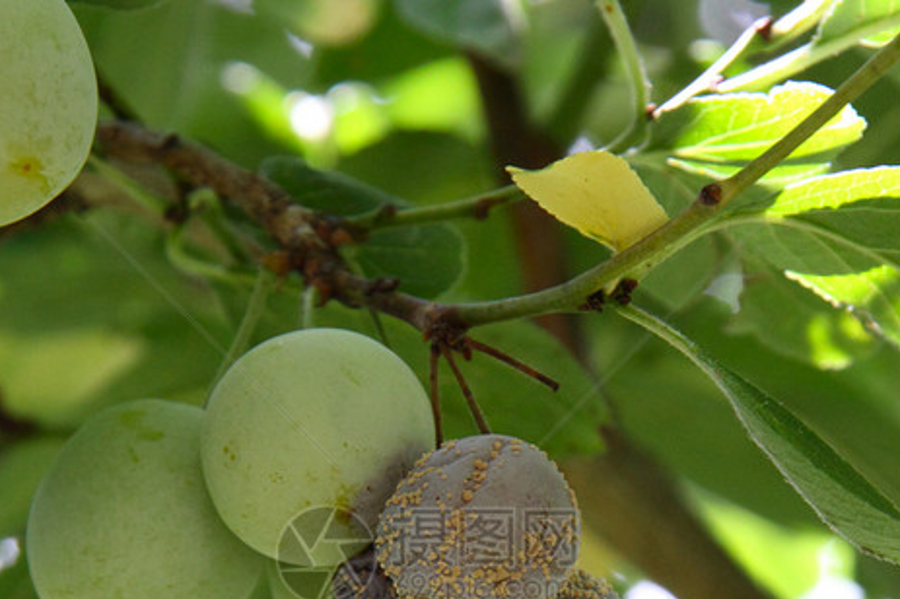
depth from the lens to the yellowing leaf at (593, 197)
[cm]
Its depth is about 30.2 centimeters.
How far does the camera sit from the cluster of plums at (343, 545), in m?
It's 0.312 meters away.
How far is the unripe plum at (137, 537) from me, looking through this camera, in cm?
Roughly 32.8 centimeters from the viewpoint.
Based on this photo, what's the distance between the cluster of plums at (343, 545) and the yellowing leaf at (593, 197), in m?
It comes to 0.057 meters.
